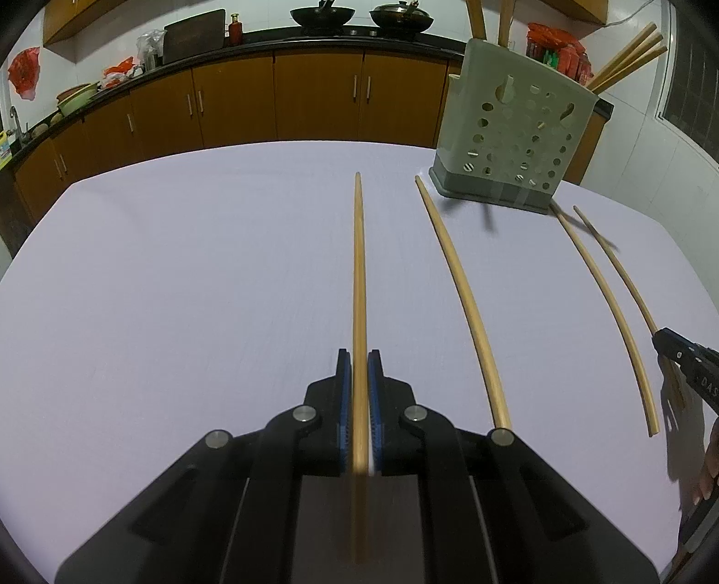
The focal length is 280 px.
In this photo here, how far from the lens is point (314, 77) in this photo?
95.5cm

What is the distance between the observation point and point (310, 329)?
147mm

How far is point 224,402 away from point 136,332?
0.080 m

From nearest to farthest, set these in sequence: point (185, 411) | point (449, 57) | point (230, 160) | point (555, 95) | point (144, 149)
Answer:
point (185, 411) → point (555, 95) → point (230, 160) → point (449, 57) → point (144, 149)

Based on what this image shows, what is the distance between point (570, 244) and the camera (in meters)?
0.222

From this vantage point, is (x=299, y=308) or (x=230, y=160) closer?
(x=299, y=308)

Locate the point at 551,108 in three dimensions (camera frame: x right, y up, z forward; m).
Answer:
(0.164, 0.156, 0.159)

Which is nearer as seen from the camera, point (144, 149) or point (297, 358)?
point (297, 358)

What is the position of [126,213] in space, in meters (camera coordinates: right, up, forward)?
(-0.238, 0.080, 0.206)

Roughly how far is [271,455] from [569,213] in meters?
0.369

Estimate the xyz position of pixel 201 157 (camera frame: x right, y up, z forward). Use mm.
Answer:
(-190, 162, 273)

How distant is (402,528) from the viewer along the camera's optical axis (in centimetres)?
8.5

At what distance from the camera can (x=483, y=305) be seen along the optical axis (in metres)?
0.166

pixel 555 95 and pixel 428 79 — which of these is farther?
pixel 428 79

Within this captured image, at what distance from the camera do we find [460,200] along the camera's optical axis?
9.47 inches

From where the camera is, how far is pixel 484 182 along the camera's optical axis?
0.750 feet

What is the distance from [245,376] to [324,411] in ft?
0.211

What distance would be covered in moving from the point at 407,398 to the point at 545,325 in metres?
0.130

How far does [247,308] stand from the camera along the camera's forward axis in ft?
0.498

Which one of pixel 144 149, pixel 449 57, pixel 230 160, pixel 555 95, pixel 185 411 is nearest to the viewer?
pixel 185 411

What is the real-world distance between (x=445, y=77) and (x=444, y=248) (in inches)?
50.57

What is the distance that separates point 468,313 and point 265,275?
12.6 cm

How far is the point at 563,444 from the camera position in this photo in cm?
10.7
